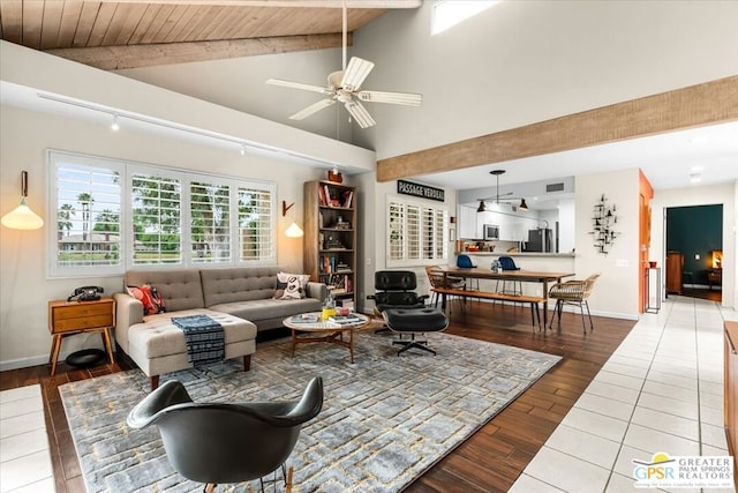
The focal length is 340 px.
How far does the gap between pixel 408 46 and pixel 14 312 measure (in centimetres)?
630

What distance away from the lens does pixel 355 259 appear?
6.24 metres

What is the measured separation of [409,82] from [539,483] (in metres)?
5.61

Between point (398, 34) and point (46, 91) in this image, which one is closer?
point (46, 91)

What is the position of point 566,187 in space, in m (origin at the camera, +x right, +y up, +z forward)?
(3.96, 1.18, 6.84)

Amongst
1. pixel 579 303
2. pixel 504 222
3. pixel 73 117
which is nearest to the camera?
pixel 73 117

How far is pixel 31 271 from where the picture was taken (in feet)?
11.7

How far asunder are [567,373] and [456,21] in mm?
5034

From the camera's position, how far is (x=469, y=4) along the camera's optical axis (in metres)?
5.06

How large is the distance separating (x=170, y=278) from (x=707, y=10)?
6.32 metres

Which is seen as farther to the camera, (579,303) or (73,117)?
(579,303)

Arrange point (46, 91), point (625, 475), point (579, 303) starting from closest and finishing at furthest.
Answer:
point (625, 475)
point (46, 91)
point (579, 303)

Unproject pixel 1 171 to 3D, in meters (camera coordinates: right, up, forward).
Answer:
(-3.65, 0.74, 3.39)

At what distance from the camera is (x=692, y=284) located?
1029 centimetres

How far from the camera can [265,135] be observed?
4.78 m

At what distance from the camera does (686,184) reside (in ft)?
23.9

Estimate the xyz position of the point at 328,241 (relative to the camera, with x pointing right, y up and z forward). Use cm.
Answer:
(-74, 8, 614)

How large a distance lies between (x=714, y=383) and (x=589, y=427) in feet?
5.83

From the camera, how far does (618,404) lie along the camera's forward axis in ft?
8.95

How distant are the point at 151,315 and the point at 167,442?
3047 millimetres

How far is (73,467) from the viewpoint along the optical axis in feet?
6.44

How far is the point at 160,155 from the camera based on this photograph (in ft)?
14.5

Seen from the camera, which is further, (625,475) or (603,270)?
(603,270)
